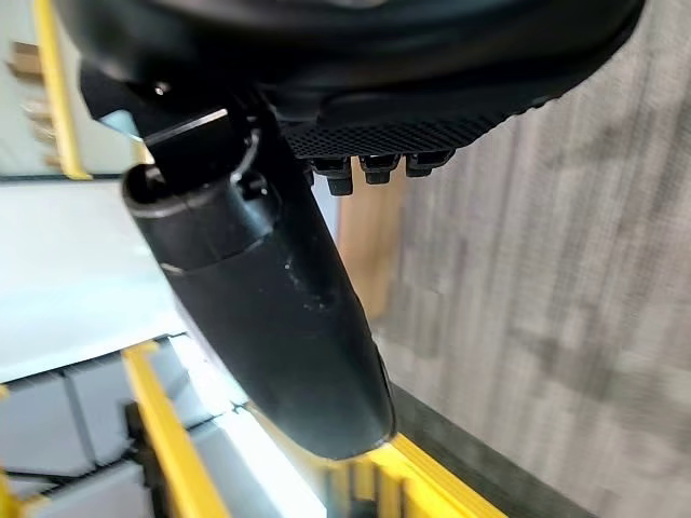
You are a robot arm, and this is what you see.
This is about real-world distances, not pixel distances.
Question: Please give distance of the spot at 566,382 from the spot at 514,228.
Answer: 33.5 centimeters

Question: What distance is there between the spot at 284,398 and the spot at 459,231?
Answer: 77.3 centimeters

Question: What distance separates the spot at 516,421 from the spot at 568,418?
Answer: 11.9 centimeters

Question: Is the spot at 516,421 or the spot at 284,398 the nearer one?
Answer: The spot at 284,398

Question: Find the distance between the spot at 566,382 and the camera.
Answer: 67.0 centimeters

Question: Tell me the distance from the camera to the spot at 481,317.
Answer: 78.5 centimeters

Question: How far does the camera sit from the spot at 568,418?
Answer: 68.1 centimeters

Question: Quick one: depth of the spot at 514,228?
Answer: 68.2 centimeters

